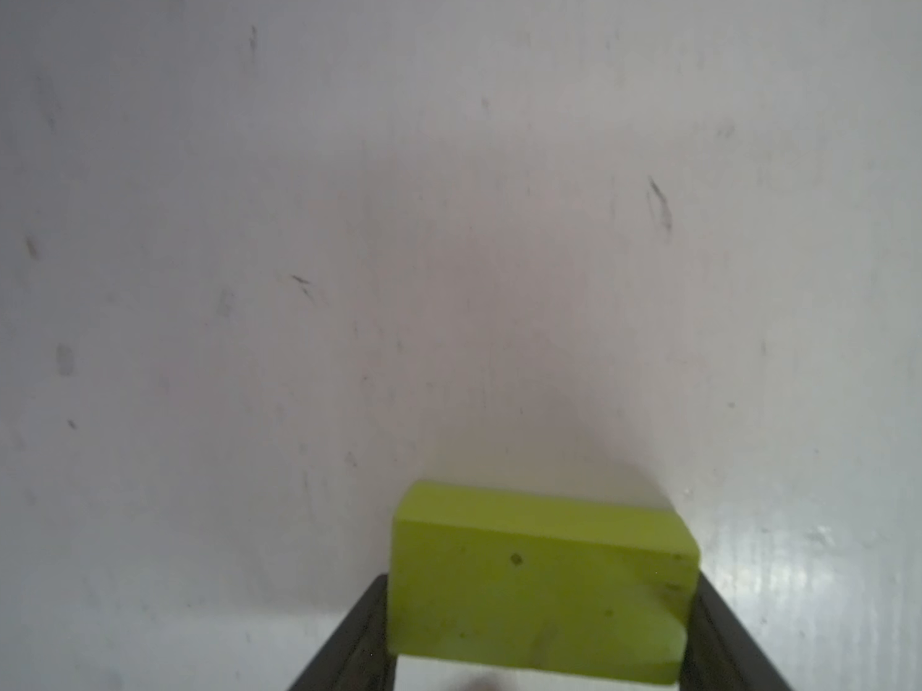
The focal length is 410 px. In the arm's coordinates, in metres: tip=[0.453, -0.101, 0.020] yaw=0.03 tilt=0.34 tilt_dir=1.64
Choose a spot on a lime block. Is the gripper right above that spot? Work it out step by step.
Lime block: at (541, 584)
Going straight down, the gripper lands at: (512, 583)
Gap right in the image ≈ 0.005 m
Gap up in the image ≈ 0.013 m
Image right, in the arm's axes = (cos(yaw), sin(yaw)) = (cos(0.03), sin(0.03)) = (1.000, 0.030)
Image up, in the arm's axes = (-sin(yaw), cos(yaw)) = (-0.030, 1.000)
Move = gap right × image right + gap up × image up = 0.005 × (1.000, 0.030) + 0.013 × (-0.030, 1.000) = (0.005, 0.013) m
Target = tip + move = (0.453, -0.101) + (0.005, 0.013) = (0.458, -0.088) m
Length of the move = √(0.005² + 0.013²) = 0.014 m
Lined up (within 0.02 m)? 0.014 < 0.02, so yes
